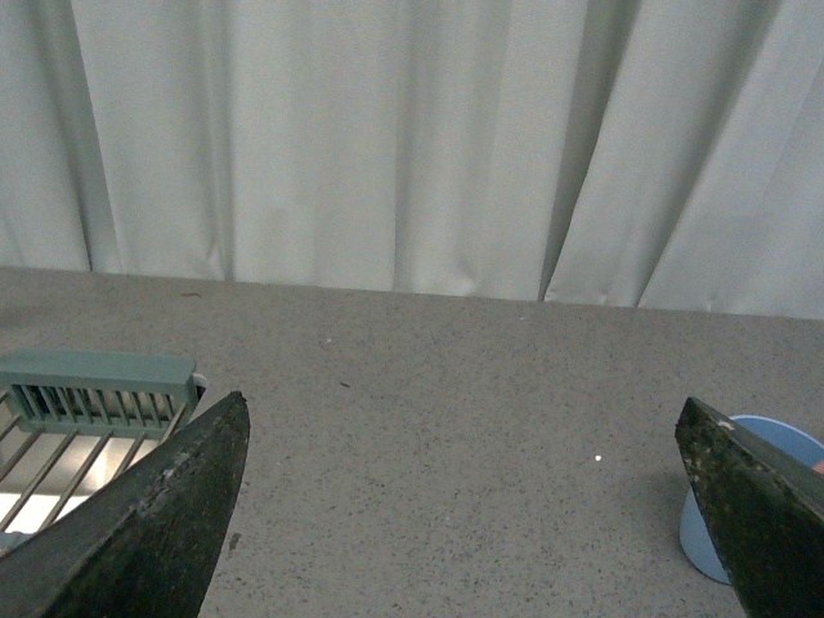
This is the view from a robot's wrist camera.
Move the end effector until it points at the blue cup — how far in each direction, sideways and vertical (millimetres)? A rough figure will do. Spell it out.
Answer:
two hundred fifty-three millimetres to the right, one hundred eighty-one millimetres down
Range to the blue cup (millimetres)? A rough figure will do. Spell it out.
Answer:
three hundred forty-four millimetres
